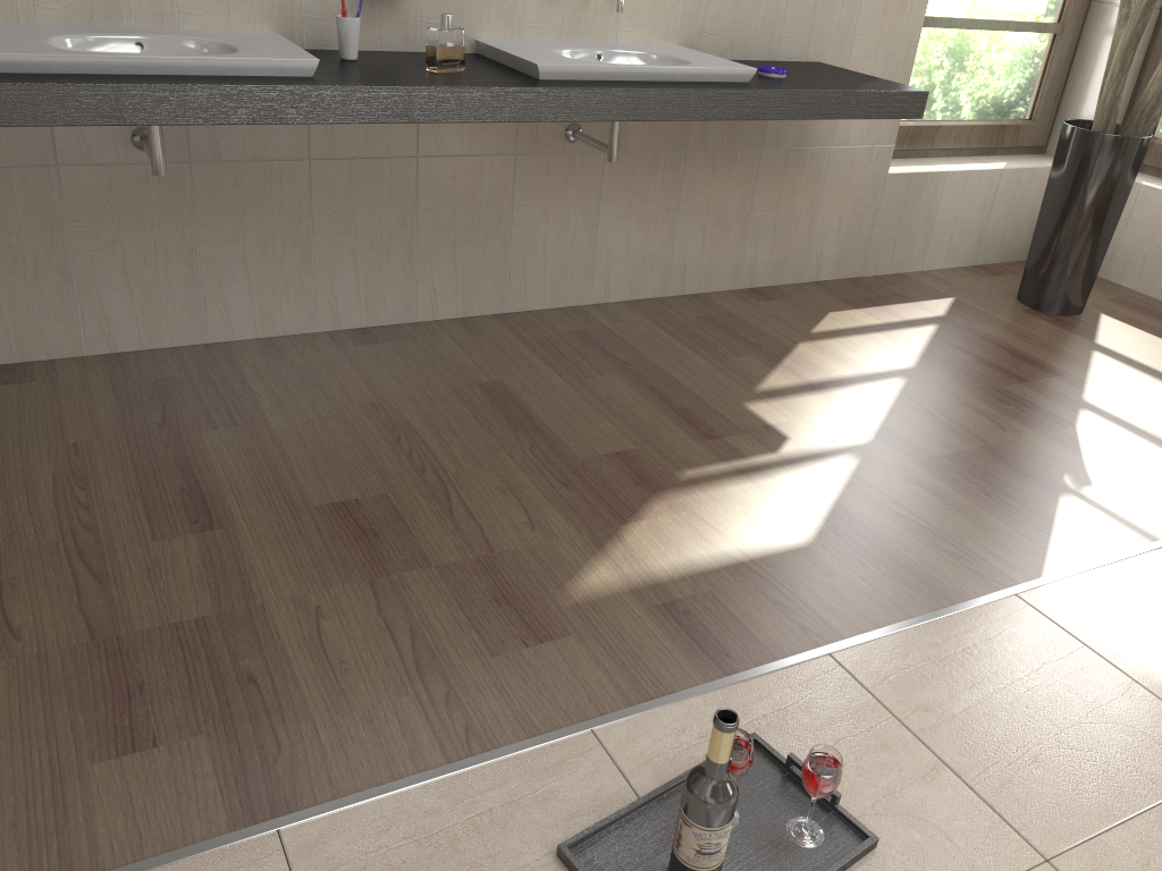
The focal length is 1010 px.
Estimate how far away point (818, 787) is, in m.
1.408
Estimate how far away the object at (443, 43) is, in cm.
243.5
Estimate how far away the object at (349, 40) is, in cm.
245.4
